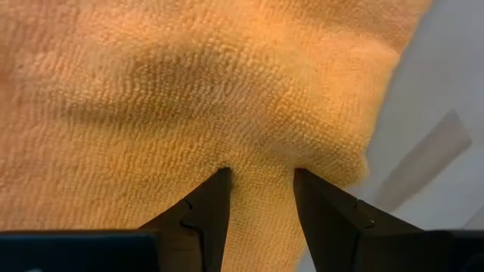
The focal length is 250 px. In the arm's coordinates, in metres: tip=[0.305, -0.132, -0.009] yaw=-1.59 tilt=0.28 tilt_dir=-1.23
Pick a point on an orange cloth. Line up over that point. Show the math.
Orange cloth: pixel (261, 198)
Spot straight below the gripper: (264, 178)
Offset right in the picture: about -0.002 m
Offset up in the picture: about -0.010 m
Picture right, in the arm's axes = (cos(yaw), sin(yaw)) = (cos(-1.59), sin(-1.59)) = (-0.019, -1.000)
Picture up, in the arm's axes = (-sin(yaw), cos(yaw)) = (1.000, -0.019)
Move = offset right * picture right + offset up * picture up = -0.002 * (-0.019, -1.000) + (-0.010) * (1.000, -0.019) = (-0.010, 0.002) m
New position = tip + move = (0.305, -0.132) + (-0.010, 0.002) = (0.295, -0.130) m
Length of the move = sqrt((-0.010)^2 + 0.002^2) = 0.010 m
Lined up before moving (within 0.02 m)? 0.010 < 0.02, so yes
